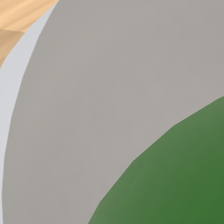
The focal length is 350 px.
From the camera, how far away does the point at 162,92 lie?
0.025 m

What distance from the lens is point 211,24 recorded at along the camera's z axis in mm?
31

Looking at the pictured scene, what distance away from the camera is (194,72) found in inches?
1.01

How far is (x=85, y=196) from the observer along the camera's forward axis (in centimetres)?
2.5

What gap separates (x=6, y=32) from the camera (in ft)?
0.539

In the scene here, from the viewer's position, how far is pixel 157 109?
24 mm

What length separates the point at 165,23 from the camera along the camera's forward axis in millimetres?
33

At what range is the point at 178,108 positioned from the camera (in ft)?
0.077
